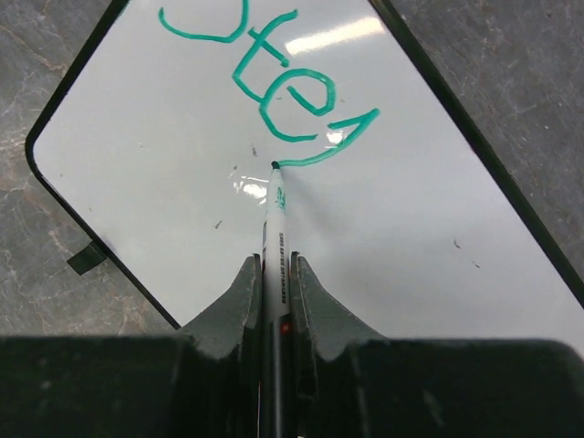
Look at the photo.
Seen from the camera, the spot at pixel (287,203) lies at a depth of 7.6 inches.
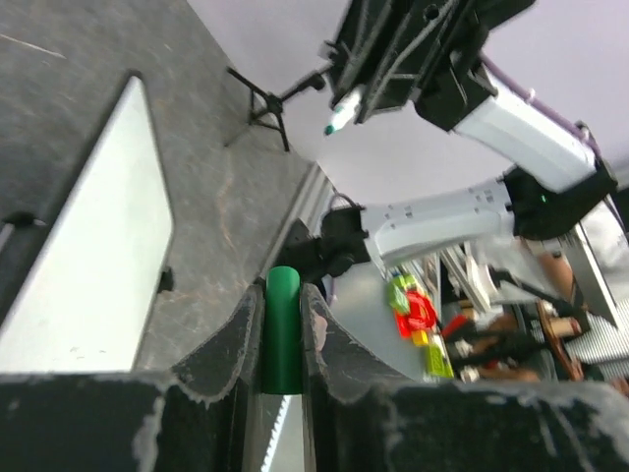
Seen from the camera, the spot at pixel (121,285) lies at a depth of 13.3 inches.
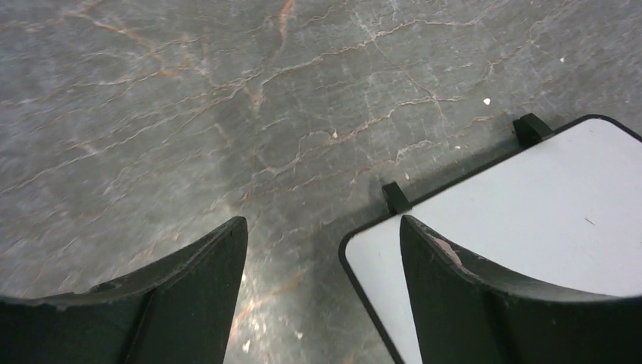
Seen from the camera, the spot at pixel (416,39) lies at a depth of 11.9 inches.
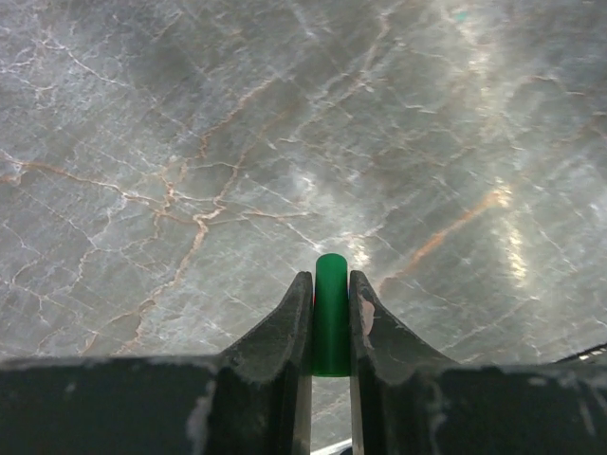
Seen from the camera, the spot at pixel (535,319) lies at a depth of 9.5 inches.
